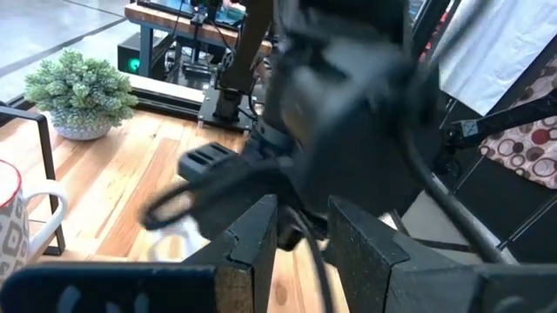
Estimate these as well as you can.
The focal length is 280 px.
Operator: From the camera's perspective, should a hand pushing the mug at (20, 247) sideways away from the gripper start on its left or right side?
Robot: Right
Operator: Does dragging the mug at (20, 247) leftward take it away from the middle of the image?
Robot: Yes
